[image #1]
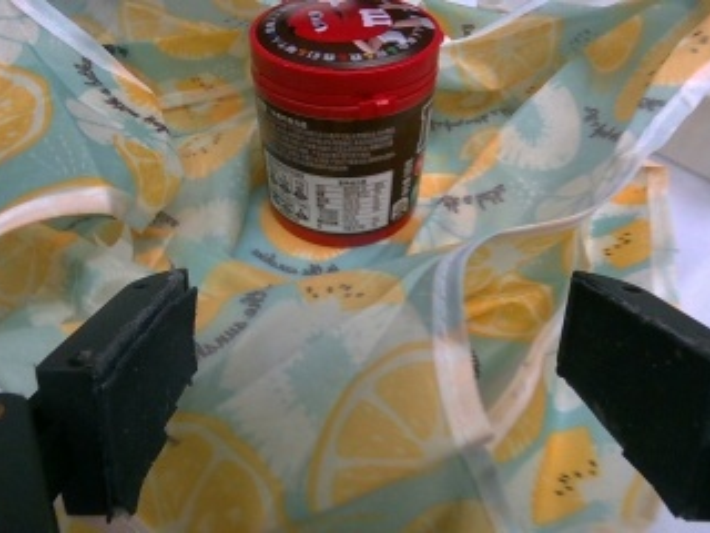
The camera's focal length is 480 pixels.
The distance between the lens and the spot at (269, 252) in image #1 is 19 centimeters.
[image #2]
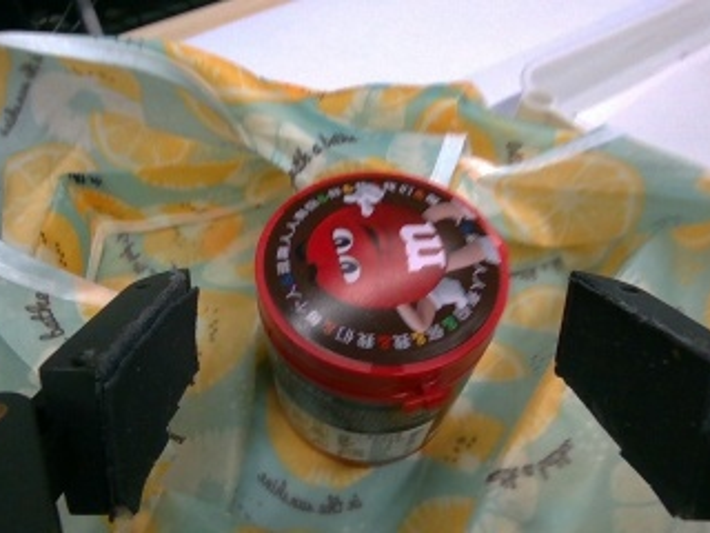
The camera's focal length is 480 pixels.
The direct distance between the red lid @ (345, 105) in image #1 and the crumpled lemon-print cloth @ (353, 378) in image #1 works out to 9 centimeters.
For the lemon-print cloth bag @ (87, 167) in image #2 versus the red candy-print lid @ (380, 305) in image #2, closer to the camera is the red candy-print lid.
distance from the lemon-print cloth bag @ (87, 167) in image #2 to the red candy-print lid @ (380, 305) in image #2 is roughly 14 centimeters
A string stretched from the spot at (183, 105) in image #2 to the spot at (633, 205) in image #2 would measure 16 centimeters.
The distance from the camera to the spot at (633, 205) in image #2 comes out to 16 centimeters.
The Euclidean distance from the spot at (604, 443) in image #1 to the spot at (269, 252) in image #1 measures 13 centimeters.
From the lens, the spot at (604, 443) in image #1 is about 14 centimeters away.
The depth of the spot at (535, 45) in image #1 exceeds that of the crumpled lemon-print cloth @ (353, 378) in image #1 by 11 centimeters.
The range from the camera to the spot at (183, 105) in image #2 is 18 centimeters.
